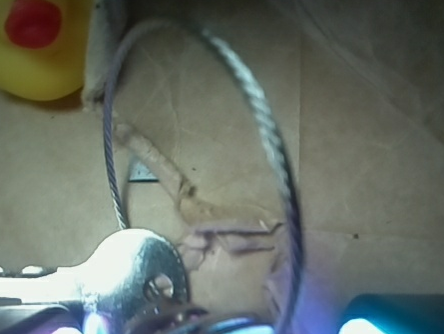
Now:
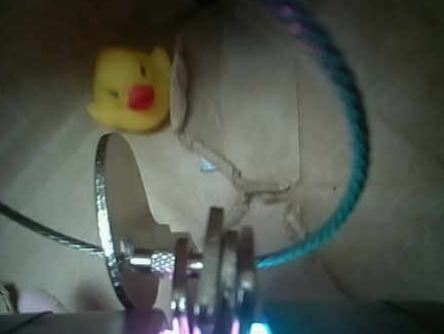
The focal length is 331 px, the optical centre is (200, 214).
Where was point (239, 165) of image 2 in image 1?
[195, 177]
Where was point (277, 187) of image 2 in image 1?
[257, 224]
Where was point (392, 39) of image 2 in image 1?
out of view
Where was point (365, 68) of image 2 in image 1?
[409, 53]
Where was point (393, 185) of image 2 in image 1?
out of view
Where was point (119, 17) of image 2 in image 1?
out of view
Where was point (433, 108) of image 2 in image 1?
out of view
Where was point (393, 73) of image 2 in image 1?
out of view
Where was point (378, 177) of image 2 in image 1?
[428, 226]
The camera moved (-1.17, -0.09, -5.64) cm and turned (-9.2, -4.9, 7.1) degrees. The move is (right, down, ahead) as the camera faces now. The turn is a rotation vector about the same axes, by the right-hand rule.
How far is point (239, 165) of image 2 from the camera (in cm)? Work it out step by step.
Same point in image 1: (195, 177)
Lens distortion: small
Corrected for the turn = (195, 177) rotated by (9.2, 4.9, -7.1) degrees = (216, 121)
Parallax in y = 121 - 165 = -44 px
Pixels from centre = 121 - 214 = -93 px
Depth = (focal length × move down - pixels from centre × move ahead) / parallax = (331 × (-0.09) - (-93) × (-5.64)) / (-44) = (-29.79 - 524.52) / (-44) = -554.31 / (-44) = 12.6 cm
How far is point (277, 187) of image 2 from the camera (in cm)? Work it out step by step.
Same point in image 1: (257, 224)
Lens distortion: small
Corrected for the turn = (257, 224) rotated by (9.2, 4.9, -7.1) degrees = (285, 161)
Parallax in y = 161 - 187 = -26 px
Pixels from centre = 161 - 214 = -53 px
Depth = (focal length × move down - pixels from centre × move ahead) / parallax = (331 × (-0.09) - (-53) × (-5.64)) / (-26) = (-29.79 - 298.92) / (-26) = -328.71 / (-26) = 12.6 cm
